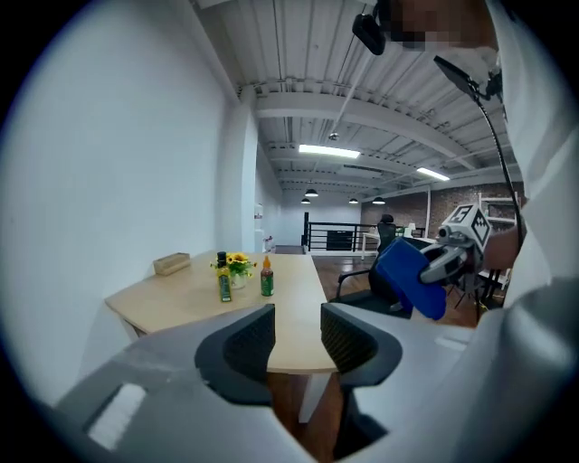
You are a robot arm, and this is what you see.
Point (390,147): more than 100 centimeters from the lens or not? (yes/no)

yes

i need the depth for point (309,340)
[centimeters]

~33.1 centimeters

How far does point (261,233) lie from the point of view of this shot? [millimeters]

~2308 millimeters

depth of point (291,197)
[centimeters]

~498.3 centimeters

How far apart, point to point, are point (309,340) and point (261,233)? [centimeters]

~208.1 centimeters

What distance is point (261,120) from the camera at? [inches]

~86.1 inches

